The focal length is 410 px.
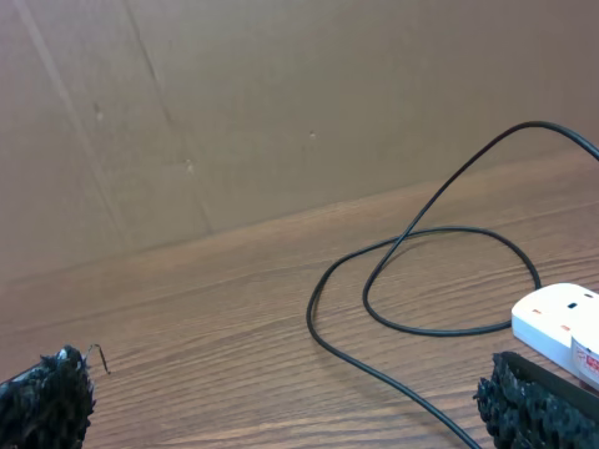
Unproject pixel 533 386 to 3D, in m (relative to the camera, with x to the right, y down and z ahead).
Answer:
(0.046, 0.032, 0.079)

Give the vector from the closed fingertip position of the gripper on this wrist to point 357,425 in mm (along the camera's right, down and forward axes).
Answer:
(42, 108, 190)

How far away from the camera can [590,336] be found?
243 millimetres

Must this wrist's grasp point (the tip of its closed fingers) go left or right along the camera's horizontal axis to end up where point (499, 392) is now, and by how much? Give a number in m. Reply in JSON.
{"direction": "right", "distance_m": 0.046}

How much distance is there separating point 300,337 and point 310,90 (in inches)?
13.75

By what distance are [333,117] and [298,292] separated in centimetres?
27.1

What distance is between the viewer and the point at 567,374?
0.279m

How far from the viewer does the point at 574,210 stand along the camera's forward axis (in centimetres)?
45.3

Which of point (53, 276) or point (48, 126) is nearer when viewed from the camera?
point (48, 126)

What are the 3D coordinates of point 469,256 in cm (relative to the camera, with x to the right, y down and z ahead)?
(18.0, 3.3, 42.7)

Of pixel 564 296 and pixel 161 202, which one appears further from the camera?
pixel 161 202

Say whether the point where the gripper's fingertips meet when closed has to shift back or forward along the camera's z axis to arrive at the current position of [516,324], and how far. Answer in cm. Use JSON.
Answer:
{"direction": "forward", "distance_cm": 21.7}

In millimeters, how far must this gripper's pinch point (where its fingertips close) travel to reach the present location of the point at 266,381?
270

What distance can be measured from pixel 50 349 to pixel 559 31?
76.3cm

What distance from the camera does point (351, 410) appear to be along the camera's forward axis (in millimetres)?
298

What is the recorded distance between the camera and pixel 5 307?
1.997ft

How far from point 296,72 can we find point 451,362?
0.419 m

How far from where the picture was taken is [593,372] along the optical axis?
0.794ft

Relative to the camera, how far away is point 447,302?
0.374 metres

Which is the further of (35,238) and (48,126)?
(35,238)

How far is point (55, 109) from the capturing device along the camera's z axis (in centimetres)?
57.9

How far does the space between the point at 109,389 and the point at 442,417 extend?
0.992ft

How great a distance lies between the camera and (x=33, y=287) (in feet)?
2.133

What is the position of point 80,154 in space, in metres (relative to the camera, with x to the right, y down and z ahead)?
(-0.332, -0.107, 0.606)

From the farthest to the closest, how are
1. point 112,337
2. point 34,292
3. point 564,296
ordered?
1. point 34,292
2. point 112,337
3. point 564,296

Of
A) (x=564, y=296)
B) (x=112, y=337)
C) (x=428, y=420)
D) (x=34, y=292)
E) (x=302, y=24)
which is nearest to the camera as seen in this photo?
(x=428, y=420)

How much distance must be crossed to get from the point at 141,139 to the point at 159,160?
39 millimetres
